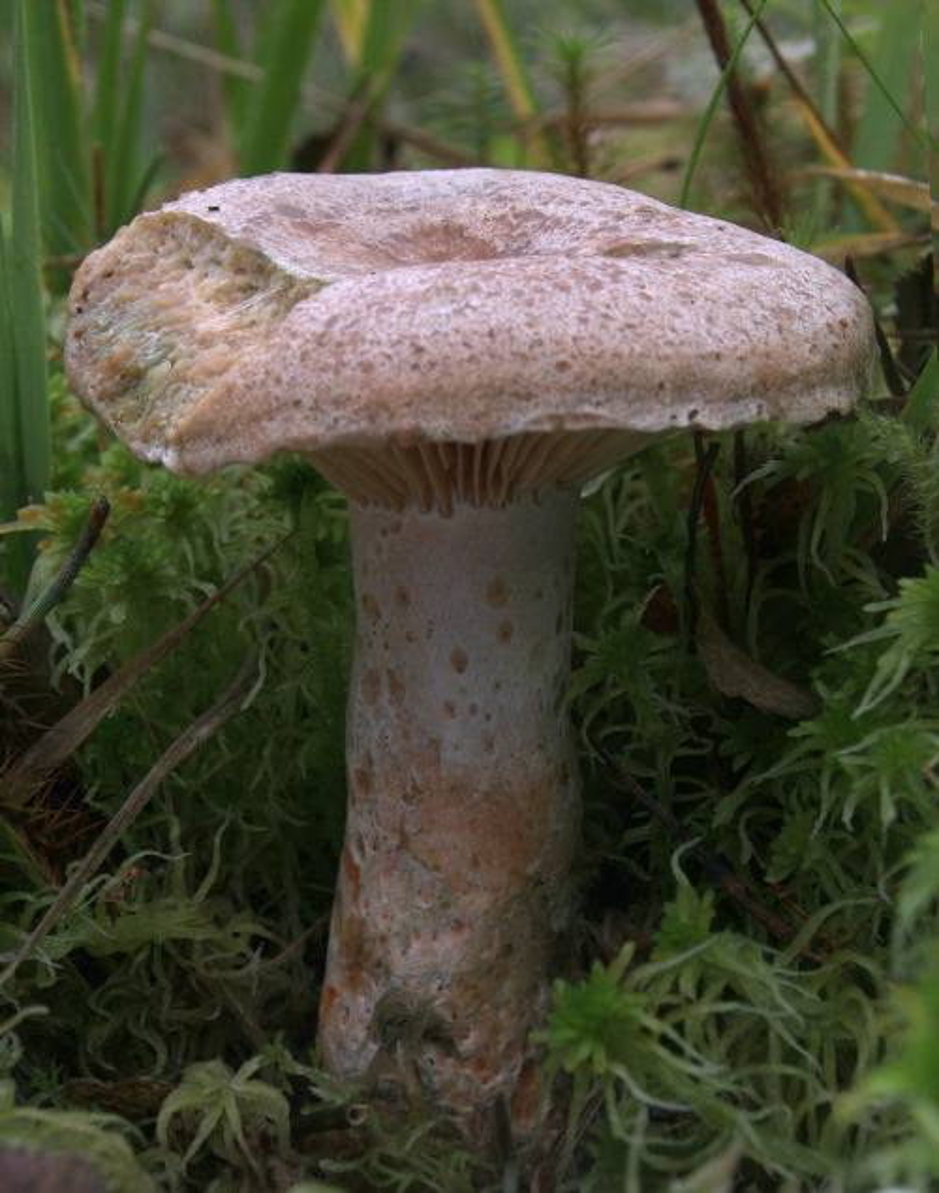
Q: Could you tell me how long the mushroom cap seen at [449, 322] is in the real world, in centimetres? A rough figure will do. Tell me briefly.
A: 7 cm.
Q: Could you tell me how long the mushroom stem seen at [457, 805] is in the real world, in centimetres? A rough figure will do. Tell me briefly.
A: 6 cm.
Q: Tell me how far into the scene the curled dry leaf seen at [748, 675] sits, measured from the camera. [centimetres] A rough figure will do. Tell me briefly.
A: About 18 cm from the camera.
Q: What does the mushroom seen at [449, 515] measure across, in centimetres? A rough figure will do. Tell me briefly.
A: 7 cm wide.
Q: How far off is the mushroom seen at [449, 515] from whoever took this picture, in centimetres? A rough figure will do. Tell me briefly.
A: Approximately 17 cm.
